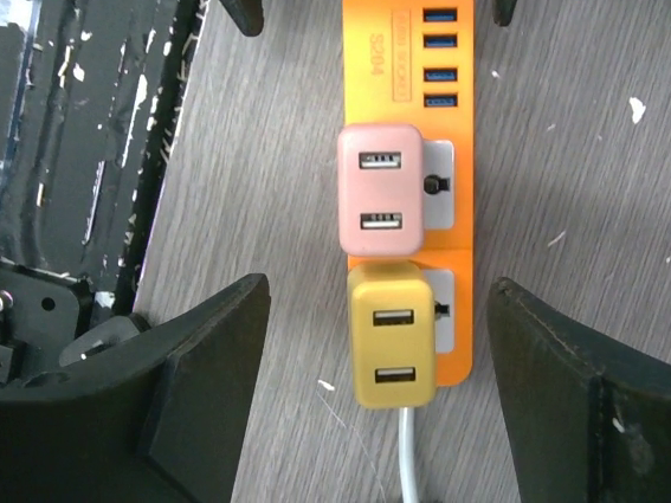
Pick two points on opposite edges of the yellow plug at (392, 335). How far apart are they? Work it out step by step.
True span ≈ 2.6 cm
Endpoints: (350, 337), (435, 333)
Span in pixels = sqrt((435 - 350)^2 + (337 - 333)^2) = 85 px
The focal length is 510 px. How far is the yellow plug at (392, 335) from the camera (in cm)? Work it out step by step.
Depth = focal length * true span / span in pixels = 510 * 2.6 / 85 = 15.6 cm
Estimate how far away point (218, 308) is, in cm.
11.4
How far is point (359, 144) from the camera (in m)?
0.150
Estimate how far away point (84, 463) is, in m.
0.061
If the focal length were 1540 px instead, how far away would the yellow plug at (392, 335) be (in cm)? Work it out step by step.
Depth = focal length * true span / span in pixels = 1540 * 2.6 / 85 = 47.1 cm
